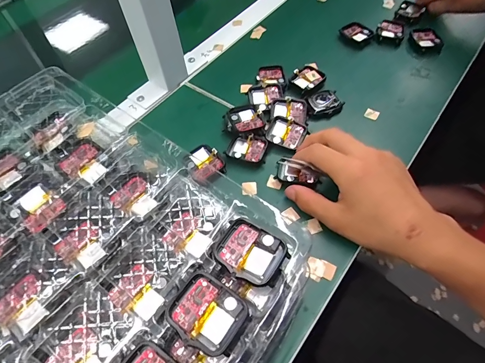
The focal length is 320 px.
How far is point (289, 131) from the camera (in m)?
0.363
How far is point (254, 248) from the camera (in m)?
0.212
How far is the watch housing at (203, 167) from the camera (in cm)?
35.6
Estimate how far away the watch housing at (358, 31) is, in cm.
46.4
